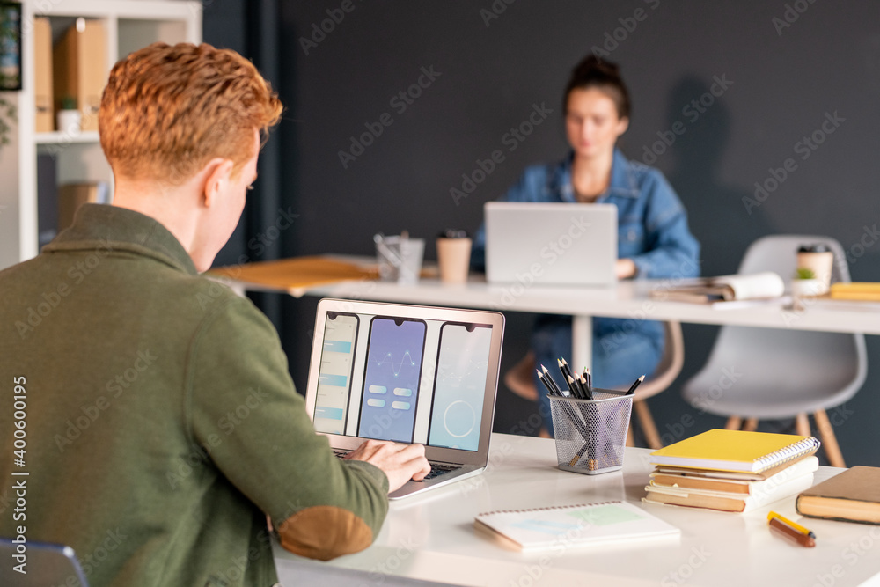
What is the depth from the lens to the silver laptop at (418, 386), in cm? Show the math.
Opposite edges: (395, 303), (395, 499)
True span across the view ≈ 26.8 cm
Apparent span = 499 - 303 = 196 px
Focal length ≈ 2330 px
Depth = focal length · true span / apparent span = 2330 · 26.8 / 196 = 318.6 cm
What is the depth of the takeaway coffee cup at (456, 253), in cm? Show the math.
Opposite edges: (454, 229), (451, 283)
True span across the view ≈ 11.2 cm
Apparent span = √((454 - 451)² + (283 - 229)²) = 54 px
Depth = focal length · true span / apparent span = 2330 · 11.2 / 54 = 483.3 cm
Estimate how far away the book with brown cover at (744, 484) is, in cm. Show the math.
Opposite edges: (654, 483), (818, 468)
True span across the view ≈ 21.3 cm
Apparent span = √((818 - 654)² + (483 - 468)²) = 165 px
Depth = focal length · true span / apparent span = 2330 · 21.3 / 165 = 300.8 cm
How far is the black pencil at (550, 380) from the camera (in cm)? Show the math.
Opposite edges: (541, 365), (561, 396)
True span across the view ≈ 5.2 cm
Apparent span = √((561 - 541)² + (396 - 365)²) = 37 px
Depth = focal length · true span / apparent span = 2330 · 5.2 / 37 = 327.5 cm
